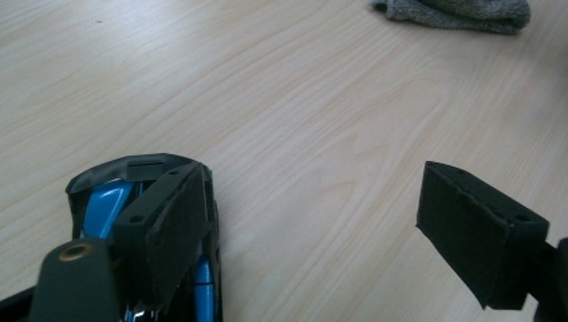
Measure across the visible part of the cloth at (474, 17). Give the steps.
Actual size ≈ 13.3 cm
Edges: (386, 17), (529, 17)
Size in pixels = 529 − 386 = 143 px
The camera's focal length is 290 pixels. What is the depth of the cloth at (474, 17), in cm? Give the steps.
Distance = focal length × actual size ÷ size in pixels = 290 × 13.3 ÷ 143 = 27.0 cm
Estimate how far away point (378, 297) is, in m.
0.163
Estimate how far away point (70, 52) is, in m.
0.214
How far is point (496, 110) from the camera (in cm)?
23.9
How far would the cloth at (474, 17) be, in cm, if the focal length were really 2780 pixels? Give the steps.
Distance = focal length × actual size ÷ size in pixels = 2780 × 13.3 ÷ 143 = 258.6 cm
